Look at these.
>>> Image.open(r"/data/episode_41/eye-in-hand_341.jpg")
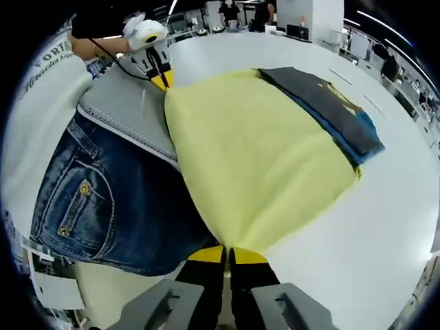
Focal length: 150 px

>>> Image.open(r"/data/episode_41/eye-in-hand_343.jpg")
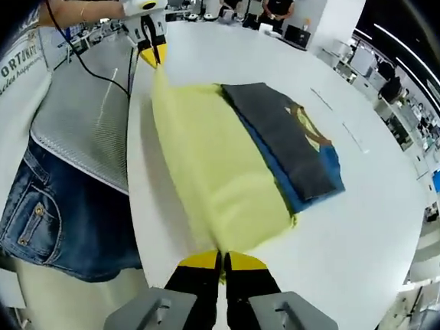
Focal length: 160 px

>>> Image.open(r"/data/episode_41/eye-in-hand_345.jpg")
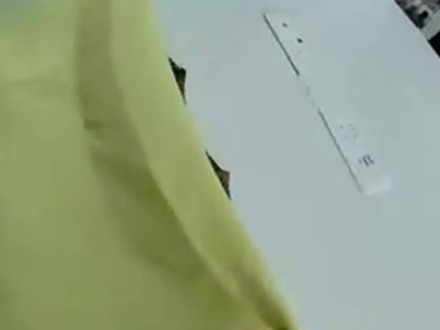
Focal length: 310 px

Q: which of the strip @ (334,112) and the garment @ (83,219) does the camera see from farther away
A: strip
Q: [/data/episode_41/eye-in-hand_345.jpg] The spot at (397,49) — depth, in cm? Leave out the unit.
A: 57.2
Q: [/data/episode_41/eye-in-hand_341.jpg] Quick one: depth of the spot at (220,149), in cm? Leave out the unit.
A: 17.8
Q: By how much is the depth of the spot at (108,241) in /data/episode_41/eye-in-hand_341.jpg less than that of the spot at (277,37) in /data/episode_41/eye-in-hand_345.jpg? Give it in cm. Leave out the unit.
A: 29.7
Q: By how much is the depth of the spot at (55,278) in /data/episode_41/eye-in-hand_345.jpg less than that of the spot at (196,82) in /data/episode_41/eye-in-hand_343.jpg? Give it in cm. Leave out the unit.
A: 19.8
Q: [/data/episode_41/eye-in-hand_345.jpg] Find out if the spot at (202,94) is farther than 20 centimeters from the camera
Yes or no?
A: Yes.
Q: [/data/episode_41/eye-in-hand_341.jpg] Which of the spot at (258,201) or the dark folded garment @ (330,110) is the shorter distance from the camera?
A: spot at (258,201)
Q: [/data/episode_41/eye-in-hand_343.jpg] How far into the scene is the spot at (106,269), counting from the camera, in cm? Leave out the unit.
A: 17.8
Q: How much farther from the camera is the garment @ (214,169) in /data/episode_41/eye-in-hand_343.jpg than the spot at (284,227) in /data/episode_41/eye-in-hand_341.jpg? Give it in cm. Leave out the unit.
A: 10.8
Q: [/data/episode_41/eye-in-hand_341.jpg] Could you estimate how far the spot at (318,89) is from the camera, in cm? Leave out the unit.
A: 24.9
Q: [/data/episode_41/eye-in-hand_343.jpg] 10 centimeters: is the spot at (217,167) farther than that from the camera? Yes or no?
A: Yes.
